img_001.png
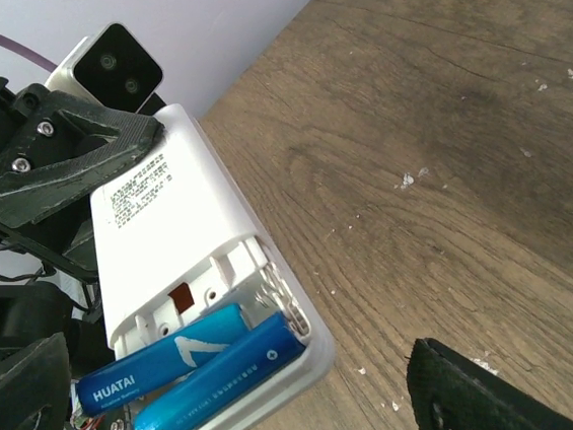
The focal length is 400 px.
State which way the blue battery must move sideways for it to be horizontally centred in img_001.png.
right
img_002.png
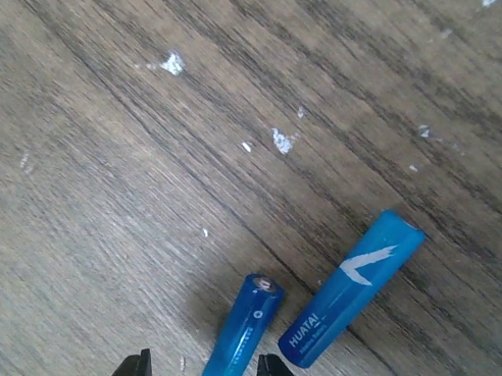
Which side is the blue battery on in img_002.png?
right
